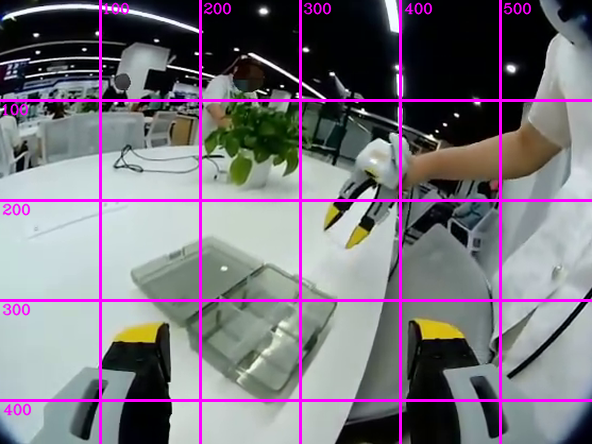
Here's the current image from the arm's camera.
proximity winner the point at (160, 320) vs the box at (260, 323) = The point at (160, 320)
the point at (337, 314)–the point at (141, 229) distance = 390 mm
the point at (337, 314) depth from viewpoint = 327 mm
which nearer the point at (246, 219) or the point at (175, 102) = The point at (246, 219)
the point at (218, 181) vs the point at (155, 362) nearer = The point at (155, 362)
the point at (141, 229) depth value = 363 mm
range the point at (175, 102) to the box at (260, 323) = 5507 mm
